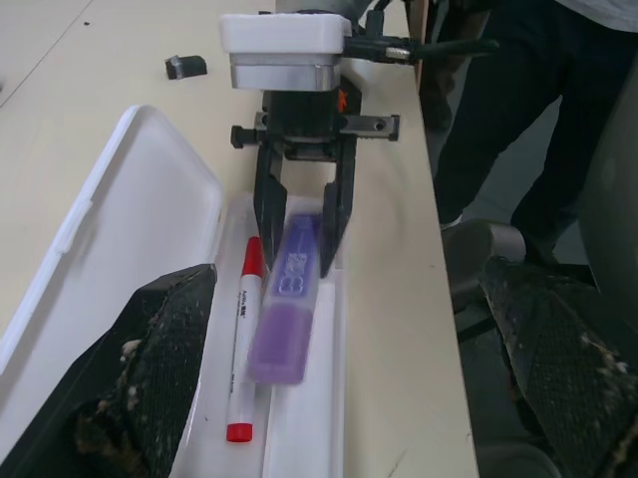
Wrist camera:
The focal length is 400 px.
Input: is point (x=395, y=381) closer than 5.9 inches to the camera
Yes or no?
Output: no
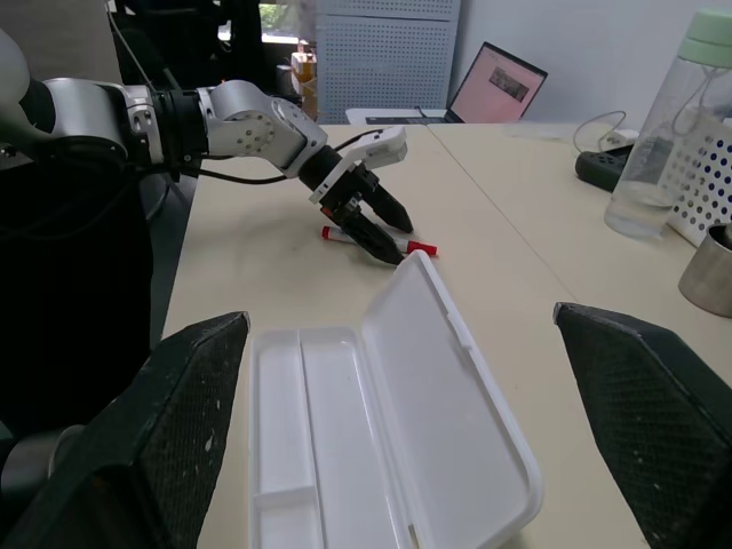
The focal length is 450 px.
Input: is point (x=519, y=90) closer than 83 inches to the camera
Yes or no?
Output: yes
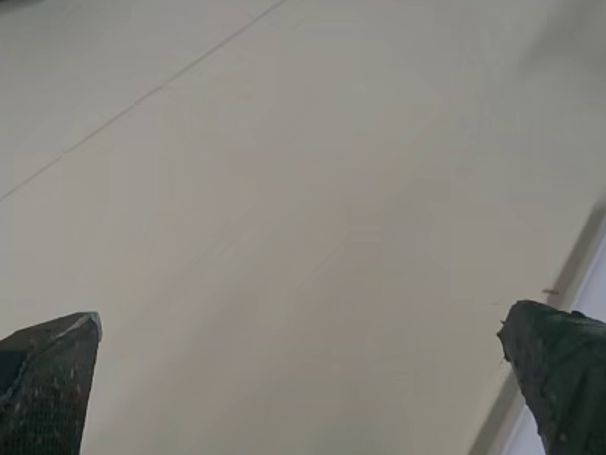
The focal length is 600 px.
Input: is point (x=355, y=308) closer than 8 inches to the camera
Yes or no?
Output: no
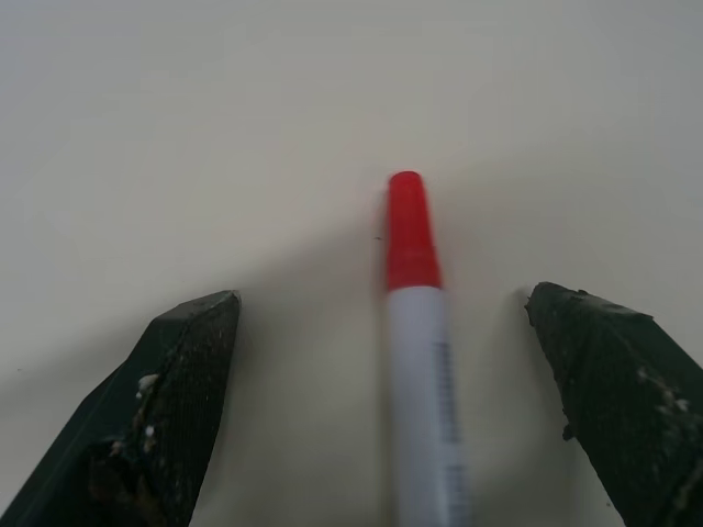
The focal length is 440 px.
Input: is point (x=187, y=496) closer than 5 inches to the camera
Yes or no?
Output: yes
